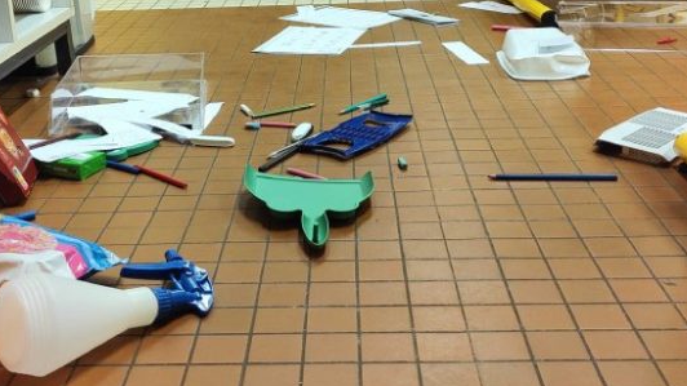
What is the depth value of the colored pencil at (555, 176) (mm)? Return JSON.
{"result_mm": 1458}
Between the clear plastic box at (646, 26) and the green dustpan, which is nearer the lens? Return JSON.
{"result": "green dustpan"}
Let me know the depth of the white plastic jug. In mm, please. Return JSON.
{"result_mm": 1047}
